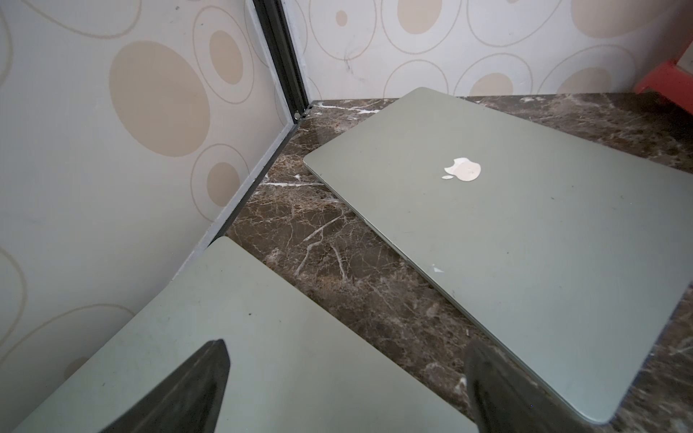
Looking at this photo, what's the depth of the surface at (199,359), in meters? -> 0.081 meters or so.
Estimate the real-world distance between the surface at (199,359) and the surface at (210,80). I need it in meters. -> Around 0.330 meters, point to point.
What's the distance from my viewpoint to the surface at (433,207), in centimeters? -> It's 21.5 centimeters away.
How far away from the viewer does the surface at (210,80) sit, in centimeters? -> About 30.9 centimeters from the camera.
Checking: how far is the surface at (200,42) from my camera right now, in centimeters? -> Its depth is about 29.2 centimeters.
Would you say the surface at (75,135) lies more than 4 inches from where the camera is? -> yep
